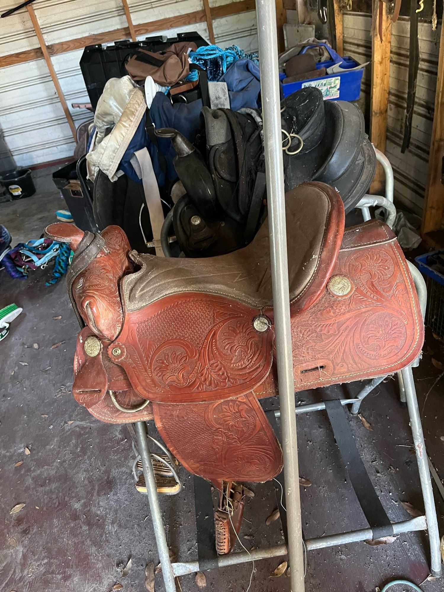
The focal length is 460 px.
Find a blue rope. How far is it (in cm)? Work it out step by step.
Pixel: (219, 55)
Edge pixels: (190, 61), (256, 53)
Size in the image = √((256 - 190)² + (61 - 53)²) = 66 px
Actual size ≈ 25.1 cm
Distance = focal length · actual size / size in the image = 460 · 25.1 / 66 = 174.9 cm
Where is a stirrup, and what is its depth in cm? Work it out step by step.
Pixel: (228, 516)
Edge pixels: (223, 554), (233, 481)
Size in the image = √((233 - 223)² + (554 - 481)²) = 74 px
Actual size ≈ 15.2 cm
Distance = focal length · actual size / size in the image = 460 · 15.2 / 74 = 94.5 cm
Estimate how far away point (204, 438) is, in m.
0.809
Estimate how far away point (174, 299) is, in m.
0.787
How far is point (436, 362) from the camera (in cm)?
132.1
